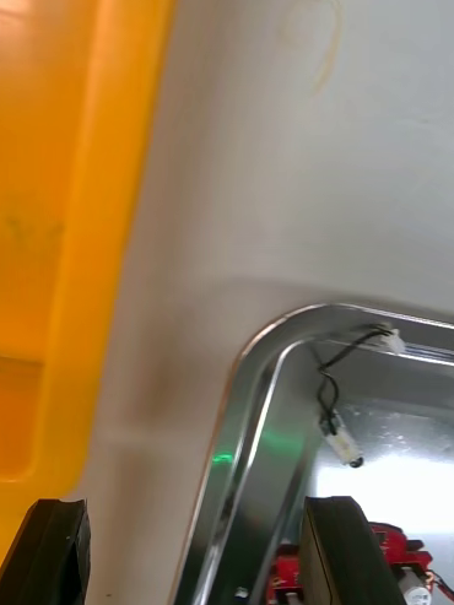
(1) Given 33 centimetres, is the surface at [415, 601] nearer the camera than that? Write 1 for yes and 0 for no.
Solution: 1
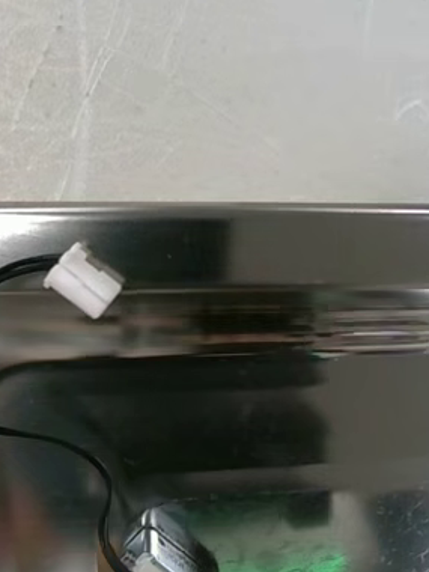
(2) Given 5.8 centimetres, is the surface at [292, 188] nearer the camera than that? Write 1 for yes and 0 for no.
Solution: 0
